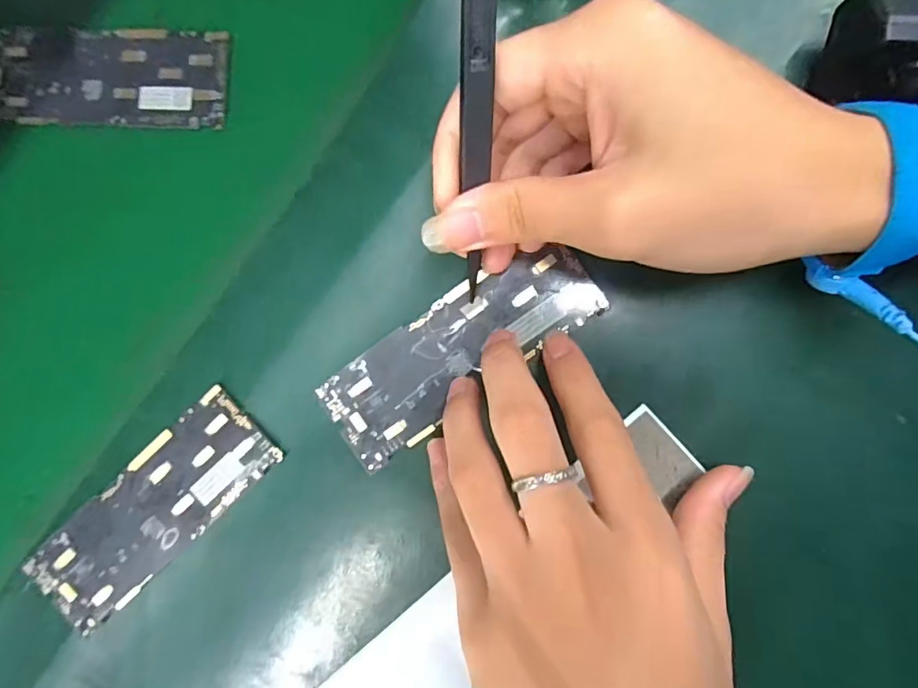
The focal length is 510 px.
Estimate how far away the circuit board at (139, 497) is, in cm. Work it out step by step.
Edge pixels: (53, 603), (251, 418)
Real span ≈ 12.2 cm
Apparent span = √((251 − 53)² + (603 − 418)²) = 271 px
Distance from the camera = focal length × real span / apparent span = 510 × 12.2 / 271 = 23.0 cm
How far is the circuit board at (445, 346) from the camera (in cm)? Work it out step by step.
Edge pixels: (340, 432), (579, 261)
Real span ≈ 12.6 cm
Apparent span = √((579 − 340)² + (432 − 261)²) = 294 px
Distance from the camera = focal length × real span / apparent span = 510 × 12.6 / 294 = 21.9 cm
